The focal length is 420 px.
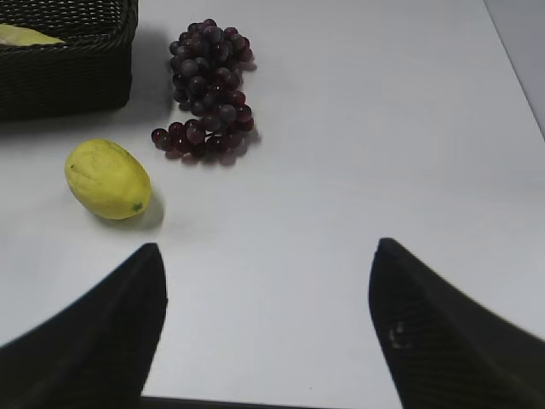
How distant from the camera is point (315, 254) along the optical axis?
1.269 feet

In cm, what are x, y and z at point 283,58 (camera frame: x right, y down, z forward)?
(1.3, -17.5, 56.2)

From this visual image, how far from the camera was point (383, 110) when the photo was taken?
505mm

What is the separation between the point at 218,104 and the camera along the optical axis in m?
0.45

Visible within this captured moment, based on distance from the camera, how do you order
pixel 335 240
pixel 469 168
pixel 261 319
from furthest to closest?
1. pixel 469 168
2. pixel 335 240
3. pixel 261 319

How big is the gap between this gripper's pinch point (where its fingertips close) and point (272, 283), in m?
0.26

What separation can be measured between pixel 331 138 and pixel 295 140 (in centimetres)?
4.1

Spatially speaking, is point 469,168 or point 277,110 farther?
point 277,110

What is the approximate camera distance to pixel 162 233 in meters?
0.40

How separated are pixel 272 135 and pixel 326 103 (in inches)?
3.33

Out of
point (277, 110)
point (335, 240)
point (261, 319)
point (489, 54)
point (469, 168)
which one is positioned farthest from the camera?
point (489, 54)

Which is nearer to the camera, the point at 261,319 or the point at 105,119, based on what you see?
the point at 261,319

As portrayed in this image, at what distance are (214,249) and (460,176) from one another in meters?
0.27

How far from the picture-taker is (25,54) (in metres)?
0.39

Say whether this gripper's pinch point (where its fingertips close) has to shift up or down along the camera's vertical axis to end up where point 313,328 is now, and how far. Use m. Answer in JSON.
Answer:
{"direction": "down", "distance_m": 0.089}

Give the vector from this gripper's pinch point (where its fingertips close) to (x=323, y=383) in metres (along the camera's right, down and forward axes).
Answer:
(0.038, 0.122, 0.198)

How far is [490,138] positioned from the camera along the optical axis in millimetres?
480

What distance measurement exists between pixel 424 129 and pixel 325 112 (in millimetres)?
116

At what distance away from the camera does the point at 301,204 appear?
42.0 cm

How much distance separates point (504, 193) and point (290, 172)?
22.1 cm

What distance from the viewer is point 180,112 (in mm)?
495

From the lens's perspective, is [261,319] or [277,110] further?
[277,110]

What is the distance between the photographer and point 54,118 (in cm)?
48.8

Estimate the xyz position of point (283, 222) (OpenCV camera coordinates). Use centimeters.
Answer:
(0.9, 3.3, 40.8)

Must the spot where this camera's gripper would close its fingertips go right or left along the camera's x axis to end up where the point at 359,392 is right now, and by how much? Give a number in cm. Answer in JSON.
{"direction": "right", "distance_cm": 6.5}

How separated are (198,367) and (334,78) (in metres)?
0.38

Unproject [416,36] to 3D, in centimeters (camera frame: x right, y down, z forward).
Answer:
(20.2, -21.6, 59.6)
